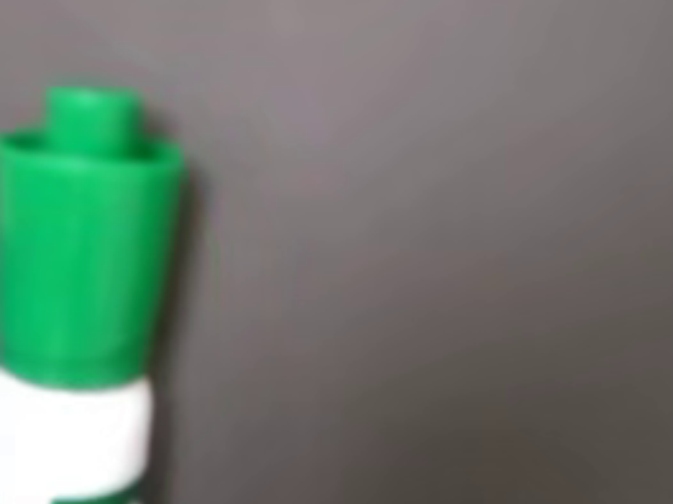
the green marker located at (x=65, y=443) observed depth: 3.4 inches.
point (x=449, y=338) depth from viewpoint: 3.9 inches.
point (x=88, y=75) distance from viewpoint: 3.7 inches.
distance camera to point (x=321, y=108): 3.7 inches.
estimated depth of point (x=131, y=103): 3.3 inches.
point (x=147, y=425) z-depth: 3.7 inches.
